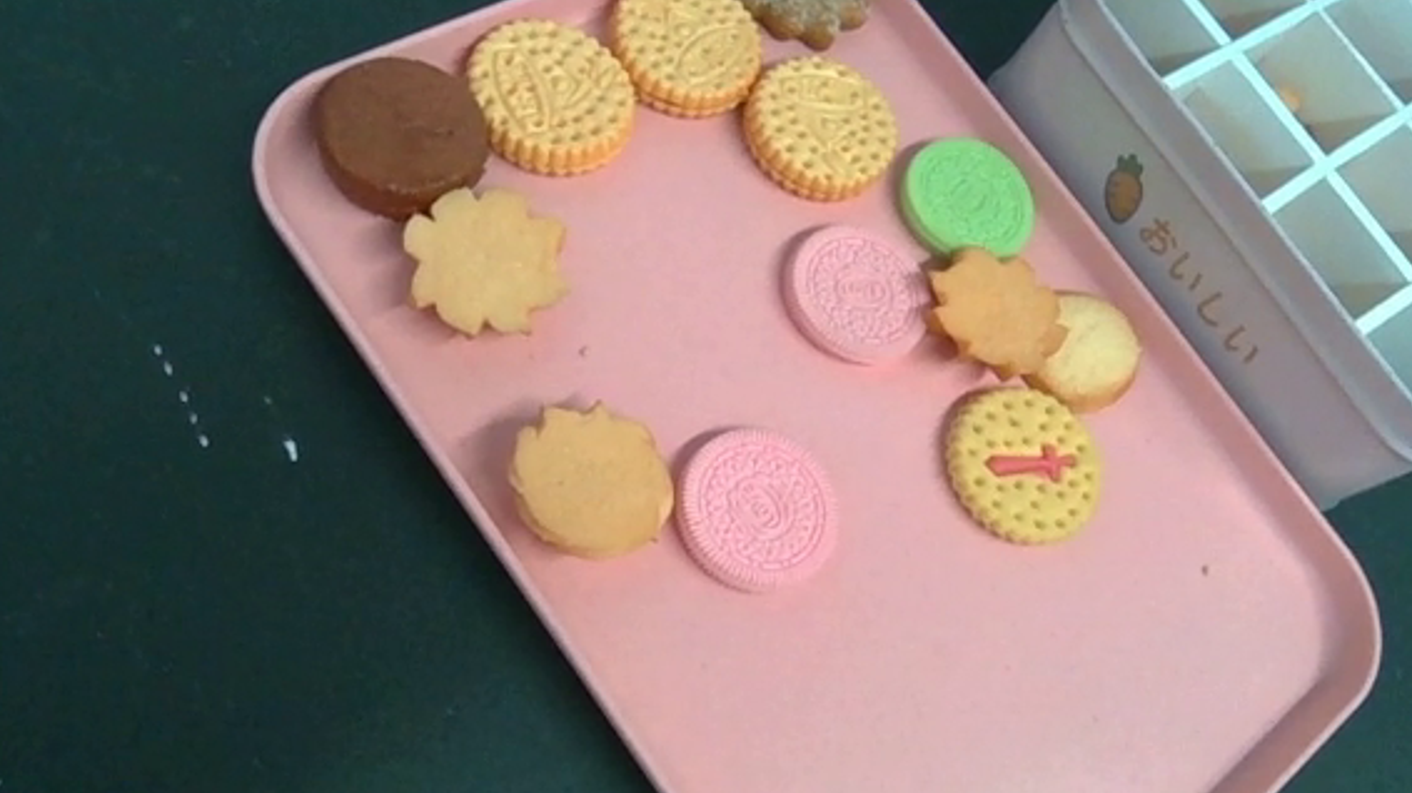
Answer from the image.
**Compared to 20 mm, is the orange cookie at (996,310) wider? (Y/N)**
Y

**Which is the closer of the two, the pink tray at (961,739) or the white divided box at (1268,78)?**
The pink tray

